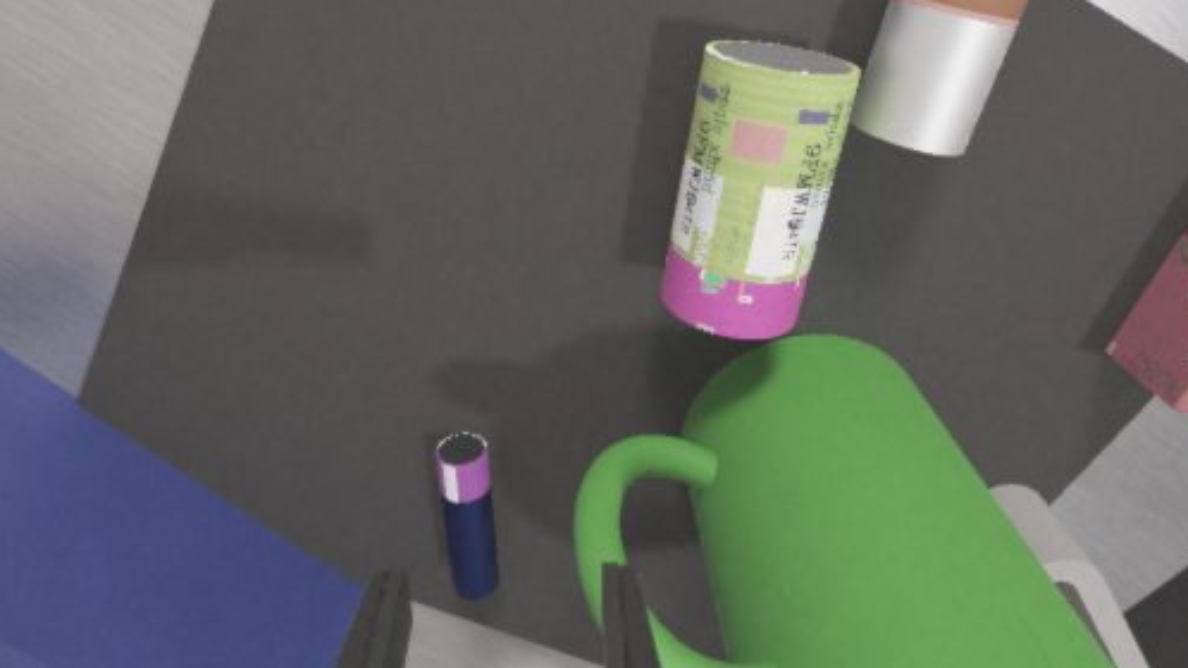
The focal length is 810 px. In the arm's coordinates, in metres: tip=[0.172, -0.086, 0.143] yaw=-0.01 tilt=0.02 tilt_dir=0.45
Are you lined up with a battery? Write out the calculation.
Battery: at (755, 184)
Where the gripper would land: (524, 265)
Offset right in the image ≈ 0.051 m
Offset up in the image ≈ 0.035 m
Image right, in the arm's axes = (cos(yaw), sin(yaw)) = (cos(-0.01), sin(-0.01)) = (1.000, -0.010)
Image up, in the arm's axes = (-sin(yaw), cos(yaw)) = (0.010, 1.000)
Move = offset right * image right + offset up * image up = 0.051 * (1.000, -0.010) + 0.035 * (0.010, 1.000) = (0.051, 0.034) m
New position = tip + move = (0.172, -0.086) + (0.051, 0.034) = (0.223, -0.052) m
Distance to move = sqrt(0.051^2 + 0.034^2) = 0.061 m
Lined up (within 0.02 m)? 0.061 >= 0.02, so no
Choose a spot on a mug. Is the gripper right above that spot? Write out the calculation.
Mug: at (871, 595)
Where the gripper would land: (524, 265)
Offset right in the image ≈ 0.064 m
Offset up in the image ≈ -0.026 m
Image right, in the arm's axes = (cos(yaw), sin(yaw)) = (cos(-0.01), sin(-0.01)) = (1.000, -0.010)
Image up, in the arm's axes = (-sin(yaw), cos(yaw)) = (0.010, 1.000)
Move = offset right * image right + offset up * image up = 0.064 * (1.000, -0.010) + (-0.026) * (0.010, 1.000) = (0.064, -0.027) m
New position = tip + move = (0.172, -0.086) + (0.064, -0.027) = (0.236, -0.113) m
Distance to move = sqrt(0.064^2 + (-0.027)^2) = 0.069 m
Lined up (within 0.02 m)? 0.069 >= 0.02, so no
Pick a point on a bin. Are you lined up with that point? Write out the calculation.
Bin: at (34, 588)
Where the gripper would land: (524, 265)
Offset right in the image ≈ -0.112 m
Offset up in the image ≈ -0.053 m
Image right, in the arm's axes = (cos(yaw), sin(yaw)) = (cos(-0.01), sin(-0.01)) = (1.000, -0.010)
Image up, in the arm's axes = (-sin(yaw), cos(yaw)) = (0.010, 1.000)
Move = offset right * image right + offset up * image up = -0.112 * (1.000, -0.010) + (-0.053) * (0.010, 1.000) = (-0.113, -0.052) m
New position = tip + move = (0.172, -0.086) + (-0.113, -0.052) = (0.059, -0.138) m
Distance to move = sqrt((-0.113)^2 + (-0.052)^2) = 0.124 m
Lined up (within 0.02 m)? 0.124 >= 0.02, so no
